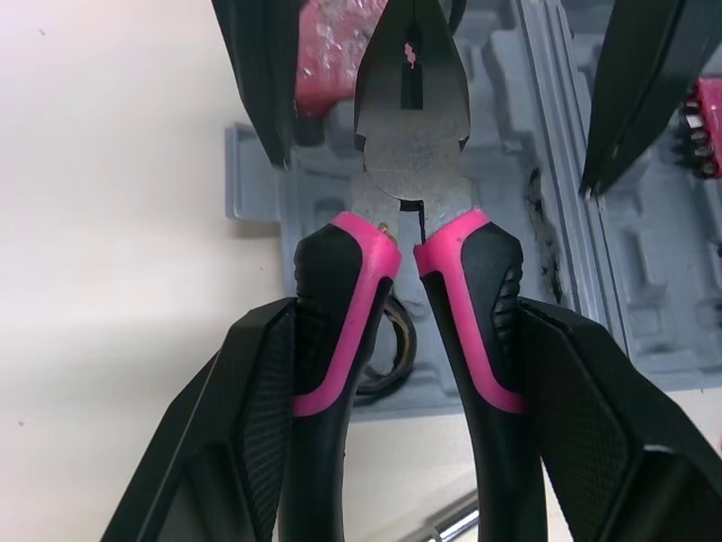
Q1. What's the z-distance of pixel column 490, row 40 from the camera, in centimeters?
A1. about 21.1 cm

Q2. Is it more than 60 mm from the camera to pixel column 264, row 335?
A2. yes

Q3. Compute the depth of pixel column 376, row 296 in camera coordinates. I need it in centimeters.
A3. about 9.0 cm

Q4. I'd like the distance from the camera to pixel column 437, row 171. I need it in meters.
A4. about 0.098 m

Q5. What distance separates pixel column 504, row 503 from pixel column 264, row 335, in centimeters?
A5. about 5.3 cm

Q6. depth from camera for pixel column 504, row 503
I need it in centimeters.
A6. about 8.1 cm

